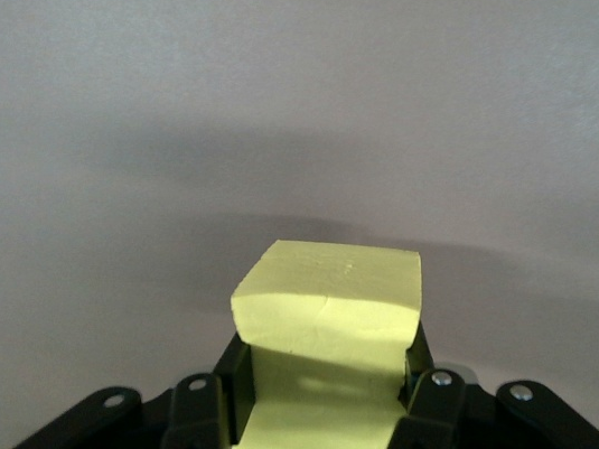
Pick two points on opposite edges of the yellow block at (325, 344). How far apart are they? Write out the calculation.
Physical span: about 5.1 cm
Endpoints: (250, 344), (410, 344)
Span in pixels = 410 - 250 = 160 px
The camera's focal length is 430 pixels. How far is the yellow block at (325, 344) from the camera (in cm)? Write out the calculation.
Depth = focal length * physical span / span in pixels = 430 * 5.1 / 160 = 13.7 cm
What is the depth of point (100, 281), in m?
0.29
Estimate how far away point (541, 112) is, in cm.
23.7
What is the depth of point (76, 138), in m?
0.28
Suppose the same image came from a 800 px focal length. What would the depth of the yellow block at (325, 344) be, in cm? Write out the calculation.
Depth = focal length * physical span / span in pixels = 800 * 5.1 / 160 = 25.5 cm
